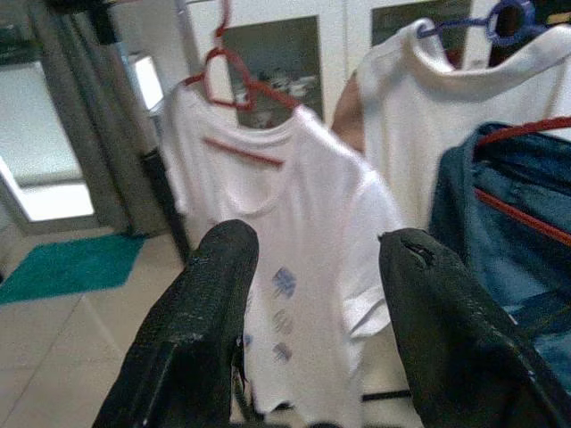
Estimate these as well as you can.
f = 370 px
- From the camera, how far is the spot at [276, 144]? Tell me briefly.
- Roughly 0.392 metres.
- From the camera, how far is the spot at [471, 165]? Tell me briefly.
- Roughly 0.307 metres.
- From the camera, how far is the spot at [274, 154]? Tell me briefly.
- Roughly 0.400 metres.
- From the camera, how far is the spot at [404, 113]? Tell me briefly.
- Roughly 0.487 metres.
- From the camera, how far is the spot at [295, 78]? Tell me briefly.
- Roughly 1.014 metres.
